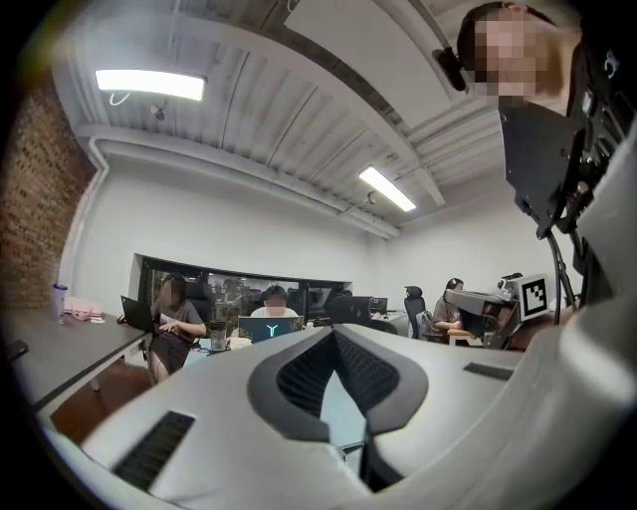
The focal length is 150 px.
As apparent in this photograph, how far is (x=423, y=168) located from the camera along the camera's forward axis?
5.102 ft

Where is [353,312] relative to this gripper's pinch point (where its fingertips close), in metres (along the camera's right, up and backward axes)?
(0.150, -0.260, -0.640)

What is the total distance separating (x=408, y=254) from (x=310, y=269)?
2015mm

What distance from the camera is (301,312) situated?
2393 mm

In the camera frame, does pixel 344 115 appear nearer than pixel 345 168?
Yes

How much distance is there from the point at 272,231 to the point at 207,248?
941 millimetres

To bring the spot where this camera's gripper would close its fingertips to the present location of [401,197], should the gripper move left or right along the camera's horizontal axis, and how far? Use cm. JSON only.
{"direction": "right", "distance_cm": 101.0}

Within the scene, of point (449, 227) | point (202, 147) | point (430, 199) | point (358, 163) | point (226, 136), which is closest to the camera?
point (202, 147)

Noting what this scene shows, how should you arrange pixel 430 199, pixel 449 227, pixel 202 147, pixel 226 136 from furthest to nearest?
1. pixel 430 199
2. pixel 449 227
3. pixel 226 136
4. pixel 202 147

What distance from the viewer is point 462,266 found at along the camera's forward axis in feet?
6.714

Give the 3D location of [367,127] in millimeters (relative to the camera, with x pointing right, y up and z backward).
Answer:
(496, 1411, -1375)

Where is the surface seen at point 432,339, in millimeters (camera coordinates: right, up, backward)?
(1096, -875, -1198)

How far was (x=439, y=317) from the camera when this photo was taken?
124.9 centimetres

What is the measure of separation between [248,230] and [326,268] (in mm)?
1463

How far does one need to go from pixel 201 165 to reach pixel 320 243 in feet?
6.923

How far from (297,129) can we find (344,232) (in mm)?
2099

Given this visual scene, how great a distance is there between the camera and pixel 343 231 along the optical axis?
10.201 ft

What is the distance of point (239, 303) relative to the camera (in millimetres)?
1863

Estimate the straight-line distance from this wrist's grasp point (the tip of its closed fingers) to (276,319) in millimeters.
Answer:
749

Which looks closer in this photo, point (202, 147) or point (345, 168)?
point (202, 147)

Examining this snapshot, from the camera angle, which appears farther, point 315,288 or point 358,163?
point 315,288

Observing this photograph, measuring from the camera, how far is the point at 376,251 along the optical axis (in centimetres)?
341.2

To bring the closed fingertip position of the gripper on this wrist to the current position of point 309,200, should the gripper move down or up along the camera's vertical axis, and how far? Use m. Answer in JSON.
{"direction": "up", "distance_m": 0.796}

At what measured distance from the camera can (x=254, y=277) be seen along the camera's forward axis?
202.8 centimetres

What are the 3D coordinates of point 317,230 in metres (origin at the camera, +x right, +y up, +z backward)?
(-0.123, 0.403, -2.705)

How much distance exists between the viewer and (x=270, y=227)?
2197 millimetres

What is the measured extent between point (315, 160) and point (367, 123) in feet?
3.155
